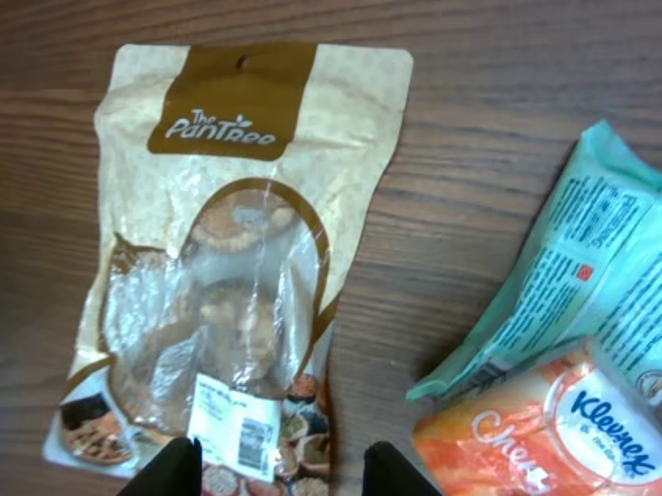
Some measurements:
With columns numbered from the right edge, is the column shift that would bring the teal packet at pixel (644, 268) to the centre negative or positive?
Positive
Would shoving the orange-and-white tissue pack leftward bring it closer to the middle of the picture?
Yes
